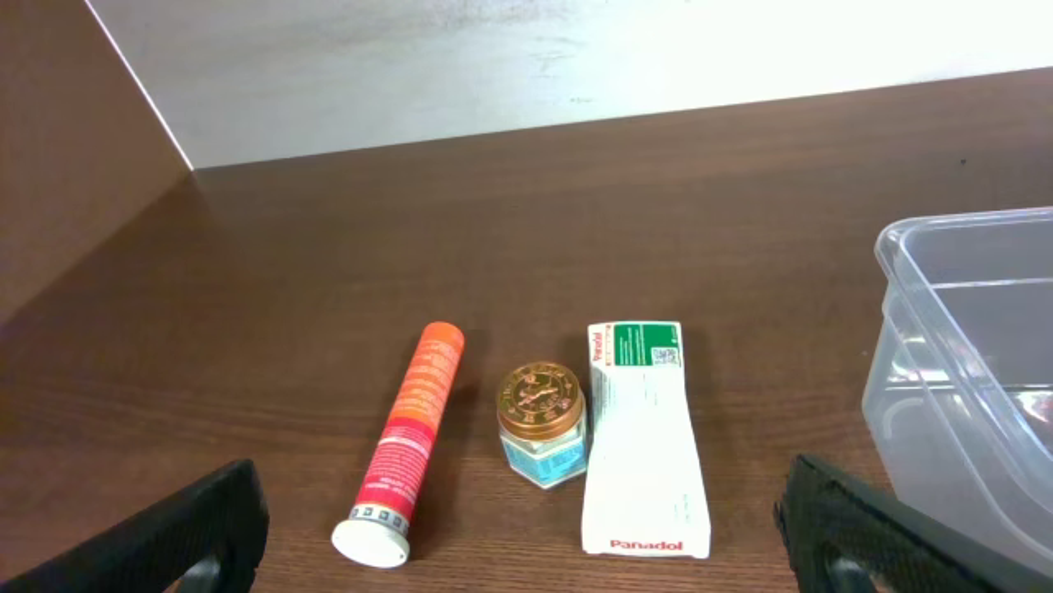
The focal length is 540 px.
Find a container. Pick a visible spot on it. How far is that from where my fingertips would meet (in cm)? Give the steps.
Where the fingertips would meet: at (522, 487), depth ≈ 9.5 cm
Container: at (543, 422), depth ≈ 23.5 cm
Ahead = object depth − fingertip depth = 23.5 − 9.5 = 14.0 cm
Right of the fingertips ≈ 0.8 cm
Down from the fingertips ≈ 2.1 cm
Distance = √(ahead² + right² + down²) = √(14.0² + 0.8² + 2.1²) = 14.2 cm
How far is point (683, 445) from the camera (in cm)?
23.8
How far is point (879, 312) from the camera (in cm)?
31.3
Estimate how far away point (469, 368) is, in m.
0.34
